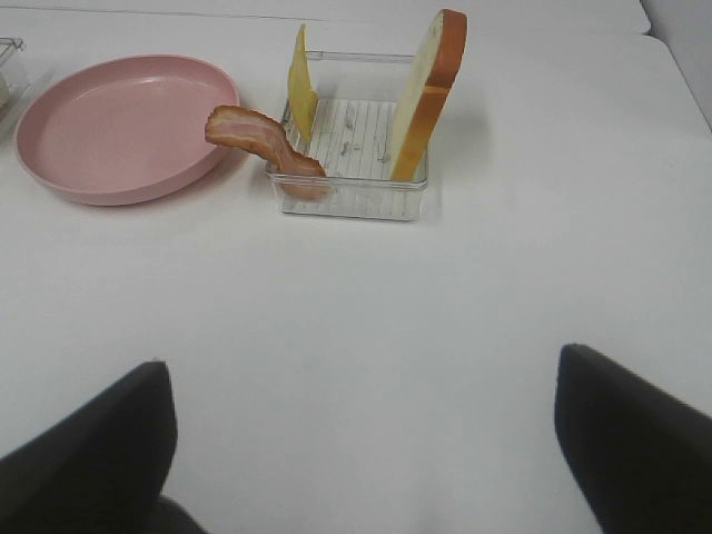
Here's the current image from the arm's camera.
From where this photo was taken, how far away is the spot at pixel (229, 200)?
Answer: 487 mm
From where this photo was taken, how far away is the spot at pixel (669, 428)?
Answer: 83 mm
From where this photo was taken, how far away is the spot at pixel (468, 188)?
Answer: 491 mm
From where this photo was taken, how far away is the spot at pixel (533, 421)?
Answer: 352 mm
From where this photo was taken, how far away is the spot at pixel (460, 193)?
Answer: 487 mm
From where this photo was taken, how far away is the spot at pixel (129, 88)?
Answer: 585 mm
